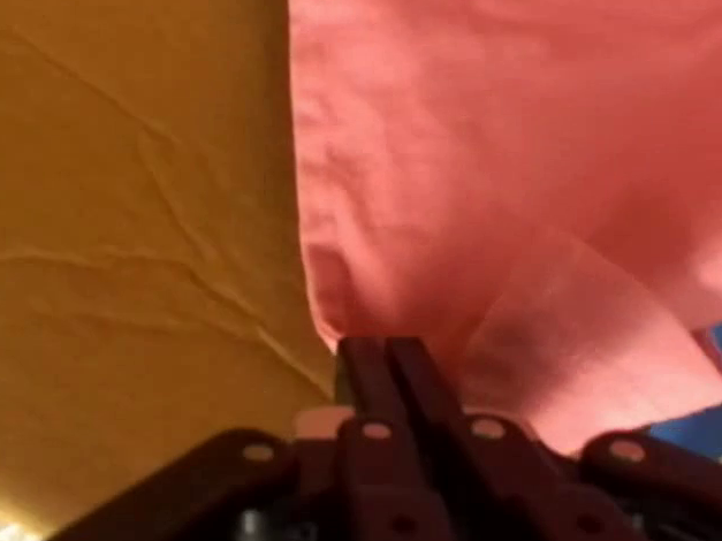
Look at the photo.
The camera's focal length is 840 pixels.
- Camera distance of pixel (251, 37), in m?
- 0.214 m
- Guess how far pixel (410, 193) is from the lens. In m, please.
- 0.187 m
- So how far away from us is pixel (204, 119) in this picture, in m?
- 0.202 m
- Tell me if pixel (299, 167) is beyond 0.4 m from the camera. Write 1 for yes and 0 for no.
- 0
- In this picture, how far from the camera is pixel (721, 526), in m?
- 0.116 m
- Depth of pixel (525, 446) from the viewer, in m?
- 0.129 m
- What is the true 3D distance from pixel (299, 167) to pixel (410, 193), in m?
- 0.026 m
